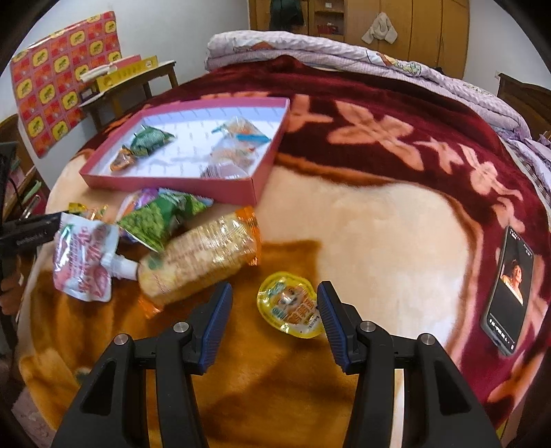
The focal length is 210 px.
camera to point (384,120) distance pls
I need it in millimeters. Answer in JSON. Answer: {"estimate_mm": 265}
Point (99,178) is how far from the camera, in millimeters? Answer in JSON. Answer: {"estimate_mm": 190}
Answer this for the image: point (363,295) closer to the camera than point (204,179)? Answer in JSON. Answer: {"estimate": true}
